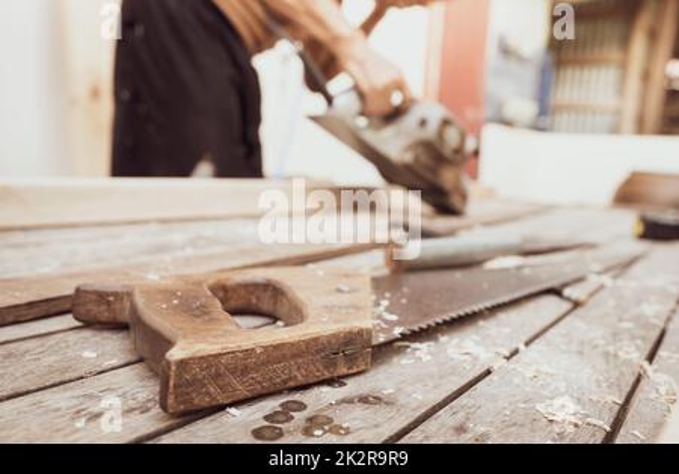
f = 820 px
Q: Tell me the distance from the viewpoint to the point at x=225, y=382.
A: It's about 55.9 centimeters away.
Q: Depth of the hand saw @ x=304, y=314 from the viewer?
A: 64.9 centimeters.
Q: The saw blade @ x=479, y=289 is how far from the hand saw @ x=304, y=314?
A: About 27.6 centimeters apart.
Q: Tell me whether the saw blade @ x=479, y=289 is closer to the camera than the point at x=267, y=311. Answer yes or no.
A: No.
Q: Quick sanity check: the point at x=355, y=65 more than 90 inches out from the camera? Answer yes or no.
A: No.
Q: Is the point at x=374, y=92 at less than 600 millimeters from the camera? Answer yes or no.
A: No.
